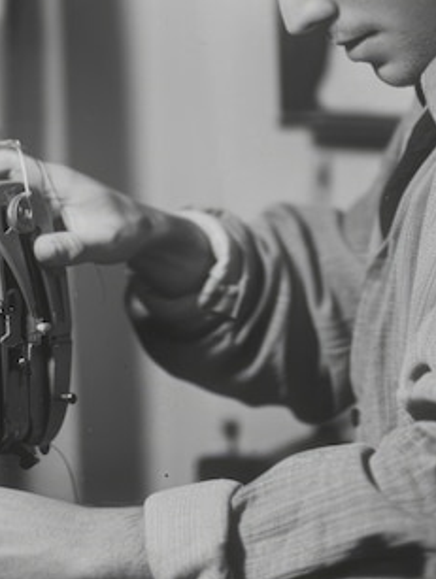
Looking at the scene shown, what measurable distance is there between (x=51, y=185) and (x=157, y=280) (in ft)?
0.47

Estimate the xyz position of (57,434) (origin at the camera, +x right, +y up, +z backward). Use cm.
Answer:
(-14, -13, -126)

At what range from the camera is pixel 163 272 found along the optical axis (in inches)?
52.3

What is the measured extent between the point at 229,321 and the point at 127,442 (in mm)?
166

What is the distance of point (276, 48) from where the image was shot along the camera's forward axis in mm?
1315

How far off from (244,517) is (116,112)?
51 centimetres

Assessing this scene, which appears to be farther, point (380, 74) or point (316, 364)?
point (316, 364)

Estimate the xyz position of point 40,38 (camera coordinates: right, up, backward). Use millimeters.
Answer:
(-180, 254, -1404)

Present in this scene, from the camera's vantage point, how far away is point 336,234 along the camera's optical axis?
55.2 inches

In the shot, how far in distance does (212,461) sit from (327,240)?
253 mm

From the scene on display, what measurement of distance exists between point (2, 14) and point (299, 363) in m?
0.48

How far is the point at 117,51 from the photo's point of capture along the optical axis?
4.31 ft

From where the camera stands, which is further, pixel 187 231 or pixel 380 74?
pixel 187 231

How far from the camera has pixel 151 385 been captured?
1.30 metres

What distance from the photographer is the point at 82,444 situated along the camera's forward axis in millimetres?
1270

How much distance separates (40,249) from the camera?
121 cm

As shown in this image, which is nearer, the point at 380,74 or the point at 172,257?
the point at 380,74

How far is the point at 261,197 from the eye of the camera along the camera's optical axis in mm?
1389

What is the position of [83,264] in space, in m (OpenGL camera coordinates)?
(-0.12, 0.02, -1.29)

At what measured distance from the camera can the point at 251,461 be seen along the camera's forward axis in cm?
137

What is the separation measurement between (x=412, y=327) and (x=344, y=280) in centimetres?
30
